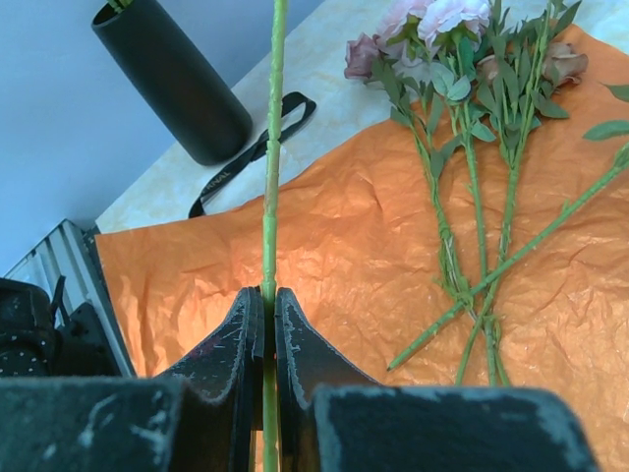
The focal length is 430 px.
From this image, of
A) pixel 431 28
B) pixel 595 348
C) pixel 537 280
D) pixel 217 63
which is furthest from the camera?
pixel 217 63

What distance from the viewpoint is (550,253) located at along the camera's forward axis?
0.331 m

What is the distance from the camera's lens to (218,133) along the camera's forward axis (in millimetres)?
539

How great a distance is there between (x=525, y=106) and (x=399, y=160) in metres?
0.119

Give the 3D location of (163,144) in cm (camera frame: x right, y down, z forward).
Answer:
(-25.7, -15.6, 70.4)

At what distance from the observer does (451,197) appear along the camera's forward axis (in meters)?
0.394

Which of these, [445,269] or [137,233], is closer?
[445,269]

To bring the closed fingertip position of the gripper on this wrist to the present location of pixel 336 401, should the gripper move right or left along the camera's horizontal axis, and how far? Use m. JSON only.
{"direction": "right", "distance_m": 0.017}

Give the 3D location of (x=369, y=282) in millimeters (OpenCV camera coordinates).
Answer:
(47, 41, 374)

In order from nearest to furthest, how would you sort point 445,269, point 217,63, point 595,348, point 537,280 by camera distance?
point 595,348, point 537,280, point 445,269, point 217,63

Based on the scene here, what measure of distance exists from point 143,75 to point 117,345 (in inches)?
12.11

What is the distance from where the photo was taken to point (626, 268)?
0.985 ft

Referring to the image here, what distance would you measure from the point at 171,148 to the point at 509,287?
1.690 ft

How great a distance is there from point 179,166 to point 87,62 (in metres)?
0.192

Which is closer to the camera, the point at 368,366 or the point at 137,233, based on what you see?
the point at 368,366

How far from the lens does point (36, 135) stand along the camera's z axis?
580 millimetres

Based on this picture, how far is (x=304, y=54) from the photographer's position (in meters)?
0.628

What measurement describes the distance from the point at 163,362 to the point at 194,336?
0.037 m

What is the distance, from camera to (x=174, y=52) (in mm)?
464

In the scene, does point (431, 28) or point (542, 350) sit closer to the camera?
point (542, 350)

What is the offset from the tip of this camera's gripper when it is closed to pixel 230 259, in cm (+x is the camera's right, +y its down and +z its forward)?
(-7.4, 0.3, 29.9)

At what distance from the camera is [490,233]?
1.182 feet

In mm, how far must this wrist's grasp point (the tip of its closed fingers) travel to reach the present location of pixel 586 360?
244

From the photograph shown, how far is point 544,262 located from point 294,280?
0.679 ft

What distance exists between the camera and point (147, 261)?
43.0 cm

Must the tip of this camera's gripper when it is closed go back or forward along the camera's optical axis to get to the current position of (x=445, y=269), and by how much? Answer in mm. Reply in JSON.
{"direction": "forward", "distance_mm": 206}

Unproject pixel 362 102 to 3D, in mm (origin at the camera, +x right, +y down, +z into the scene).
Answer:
(56, -160, 518)
